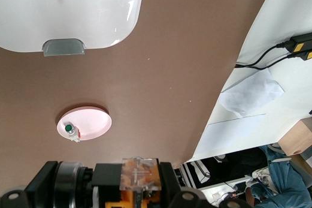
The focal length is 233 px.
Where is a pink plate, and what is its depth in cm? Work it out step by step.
Location: (94, 125)
Edges: (57, 123), (111, 123)
Size in pixels = 111 - 57 = 54 px
Physical size ≈ 18.2 cm
Depth = focal length × physical size / size in pixels = 233 × 18.2 / 54 = 78.5 cm
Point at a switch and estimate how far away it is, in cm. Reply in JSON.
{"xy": [136, 187], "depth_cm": 12.9}
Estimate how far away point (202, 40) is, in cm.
63.6
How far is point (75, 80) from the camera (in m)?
0.65
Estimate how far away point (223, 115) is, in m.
1.00
